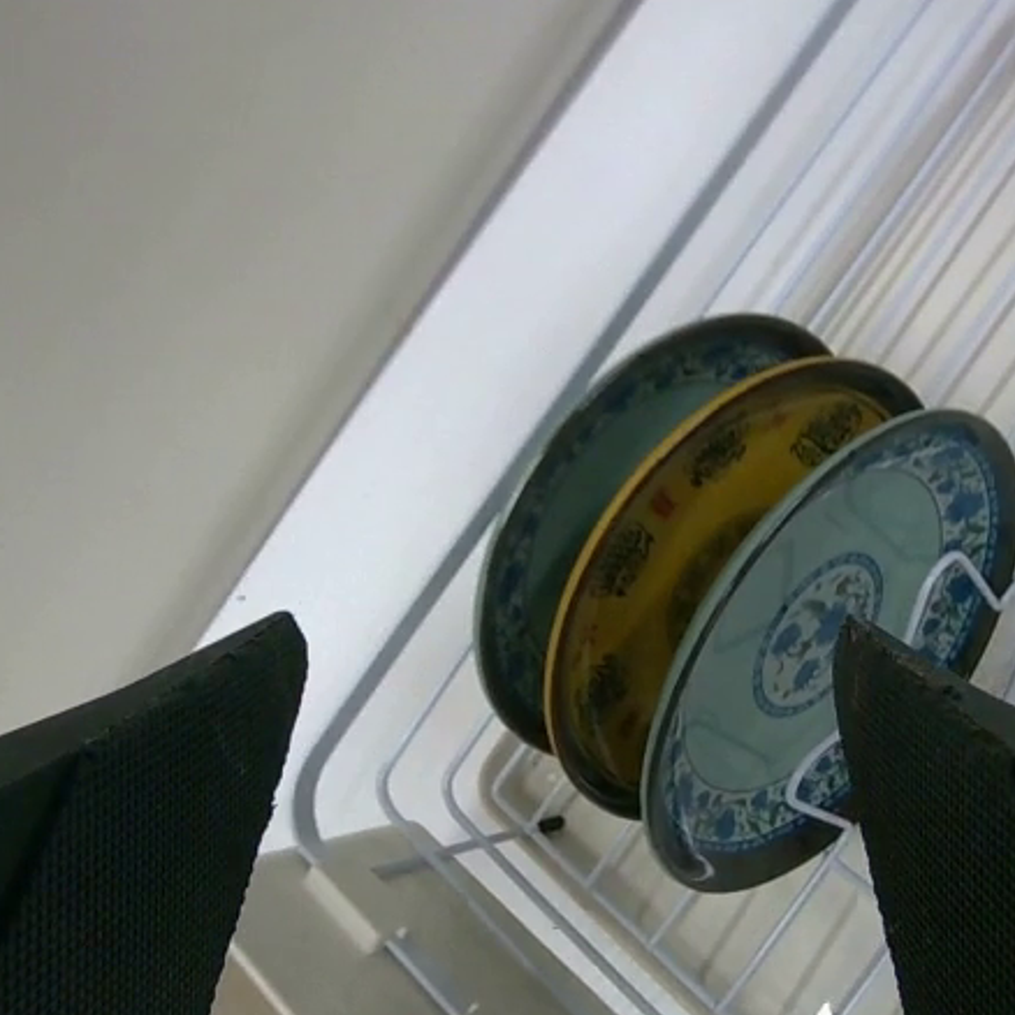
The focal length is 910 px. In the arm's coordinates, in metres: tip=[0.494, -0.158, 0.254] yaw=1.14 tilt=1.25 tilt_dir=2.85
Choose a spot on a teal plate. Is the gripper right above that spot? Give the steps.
Teal plate: pixel (925, 487)
Spot straight below the gripper: (701, 702)
Gap right in the image ≈ 0.055 m
Gap up in the image ≈ 0.060 m
Image right, in the arm's axes = (cos(yaw), sin(yaw)) = (cos(1.14), sin(1.14)) = (0.418, 0.909)
Image up, in the arm's axes = (-sin(yaw), cos(yaw)) = (-0.909, 0.418)
Move = gap right * image right + gap up * image up = 0.055 * (0.418, 0.909) + 0.060 * (-0.909, 0.418) = (-0.032, 0.075) m
New position = tip + move = (0.494, -0.158) + (-0.032, 0.075) = (0.462, -0.083) m
Length of the move = sqrt((-0.032)^2 + 0.075^2) = 0.082 m
Lined up (within 0.02 m)? 0.082 >= 0.02, so no
